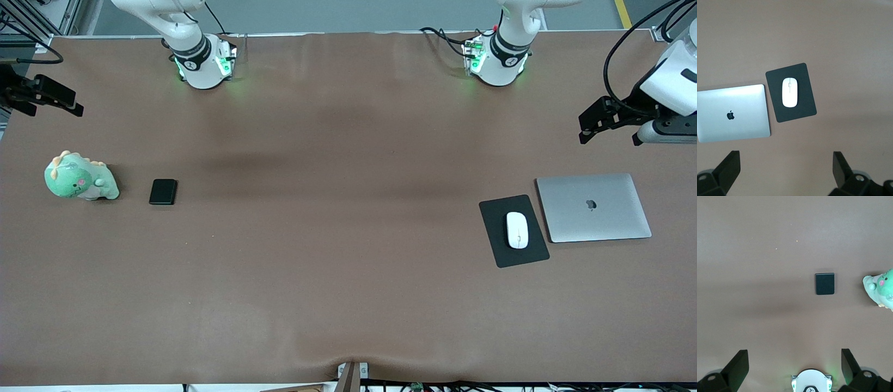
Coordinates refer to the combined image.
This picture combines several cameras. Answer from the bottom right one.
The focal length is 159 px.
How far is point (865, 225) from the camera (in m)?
0.564
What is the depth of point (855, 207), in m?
0.550
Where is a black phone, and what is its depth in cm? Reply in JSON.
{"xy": [825, 283], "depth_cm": 61.1}
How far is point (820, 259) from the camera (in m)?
0.601
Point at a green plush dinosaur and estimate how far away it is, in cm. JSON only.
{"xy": [889, 288], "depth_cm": 44.9}
